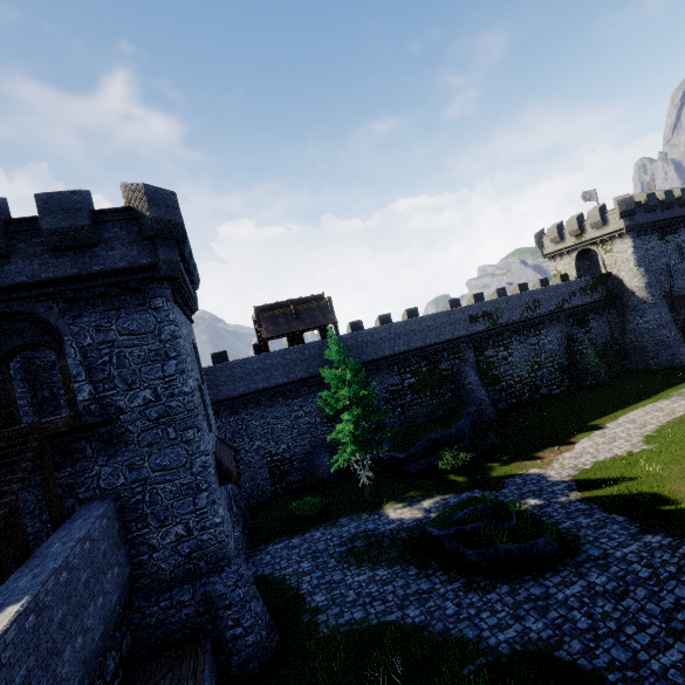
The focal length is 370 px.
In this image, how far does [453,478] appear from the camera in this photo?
2295 cm

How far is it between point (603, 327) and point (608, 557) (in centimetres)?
3283

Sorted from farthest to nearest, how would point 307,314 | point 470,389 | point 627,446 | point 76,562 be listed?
point 470,389 > point 307,314 > point 627,446 > point 76,562

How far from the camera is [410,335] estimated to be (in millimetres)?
31824

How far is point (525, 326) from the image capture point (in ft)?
119

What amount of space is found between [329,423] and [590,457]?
17.3m

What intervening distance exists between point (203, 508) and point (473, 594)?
10162mm

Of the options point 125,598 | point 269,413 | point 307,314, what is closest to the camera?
point 125,598

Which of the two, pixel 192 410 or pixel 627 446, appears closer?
pixel 192 410

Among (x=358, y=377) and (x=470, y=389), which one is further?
(x=470, y=389)

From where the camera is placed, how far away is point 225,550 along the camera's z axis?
13943 millimetres

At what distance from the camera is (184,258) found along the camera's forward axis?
53.3 feet

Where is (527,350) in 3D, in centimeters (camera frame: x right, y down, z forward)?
(1772, 78, 3607)

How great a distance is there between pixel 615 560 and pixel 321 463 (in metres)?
19.1

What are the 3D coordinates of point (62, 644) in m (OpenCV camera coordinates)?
(-5.79, 6.25, 7.81)

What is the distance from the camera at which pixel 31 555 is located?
9.11m

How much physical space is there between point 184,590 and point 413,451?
16226 millimetres

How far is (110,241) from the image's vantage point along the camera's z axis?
12.8 meters

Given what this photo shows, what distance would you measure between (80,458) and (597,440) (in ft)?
89.8

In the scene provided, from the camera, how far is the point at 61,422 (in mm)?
10998

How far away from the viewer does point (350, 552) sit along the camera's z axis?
18.3 metres

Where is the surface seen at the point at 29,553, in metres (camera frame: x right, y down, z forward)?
(-7.56, 5.10, 9.09)

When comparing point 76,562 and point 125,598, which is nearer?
point 76,562
